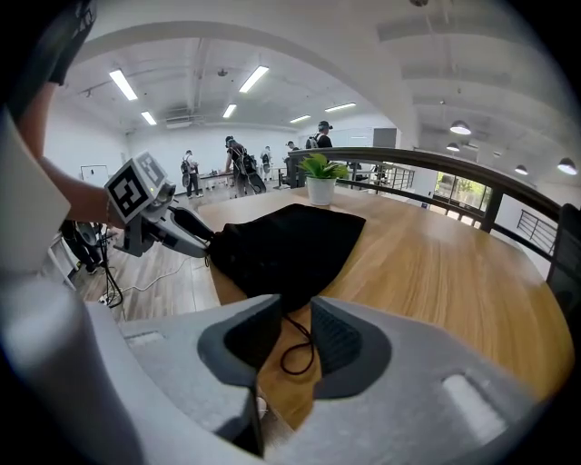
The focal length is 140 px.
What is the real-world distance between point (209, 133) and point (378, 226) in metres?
6.308

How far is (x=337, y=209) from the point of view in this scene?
1.472 ft

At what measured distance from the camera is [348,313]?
0.069m

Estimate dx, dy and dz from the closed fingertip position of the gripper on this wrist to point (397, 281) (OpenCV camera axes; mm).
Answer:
(161, 26, 62)

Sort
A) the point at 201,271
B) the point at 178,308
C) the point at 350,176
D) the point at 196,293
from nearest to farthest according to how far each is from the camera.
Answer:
the point at 178,308 < the point at 196,293 < the point at 201,271 < the point at 350,176

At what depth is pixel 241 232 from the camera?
0.898 ft

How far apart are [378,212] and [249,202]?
49.0 cm

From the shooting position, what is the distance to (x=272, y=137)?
516.2cm

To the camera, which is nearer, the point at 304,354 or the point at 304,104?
the point at 304,354

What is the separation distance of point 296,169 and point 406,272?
136.0 centimetres

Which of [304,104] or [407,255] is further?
[304,104]

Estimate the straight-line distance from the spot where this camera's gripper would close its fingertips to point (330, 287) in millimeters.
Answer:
90

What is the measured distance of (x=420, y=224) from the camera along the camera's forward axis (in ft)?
1.100

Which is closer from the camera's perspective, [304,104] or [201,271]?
[201,271]

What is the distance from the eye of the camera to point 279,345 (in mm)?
108

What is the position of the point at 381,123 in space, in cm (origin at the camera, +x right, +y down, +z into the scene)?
(292.2, -349.1, 343.0)

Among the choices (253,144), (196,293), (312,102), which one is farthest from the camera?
(253,144)

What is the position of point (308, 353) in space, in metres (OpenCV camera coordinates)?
(0.013, 0.116, 0.100)

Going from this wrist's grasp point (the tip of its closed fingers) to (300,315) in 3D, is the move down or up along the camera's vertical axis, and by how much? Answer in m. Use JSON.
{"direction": "down", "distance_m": 0.044}

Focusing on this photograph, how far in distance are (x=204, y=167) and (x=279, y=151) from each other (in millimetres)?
3106

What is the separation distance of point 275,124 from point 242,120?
1.387 meters

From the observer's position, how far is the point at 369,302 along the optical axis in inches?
5.68

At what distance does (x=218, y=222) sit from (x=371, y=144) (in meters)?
5.564

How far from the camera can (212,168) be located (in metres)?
4.703

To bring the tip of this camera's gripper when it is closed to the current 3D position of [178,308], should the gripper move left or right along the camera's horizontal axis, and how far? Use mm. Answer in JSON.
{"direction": "left", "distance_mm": 932}

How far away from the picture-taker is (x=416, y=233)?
0.289m

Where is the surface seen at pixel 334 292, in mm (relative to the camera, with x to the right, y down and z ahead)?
(52, 83, 163)
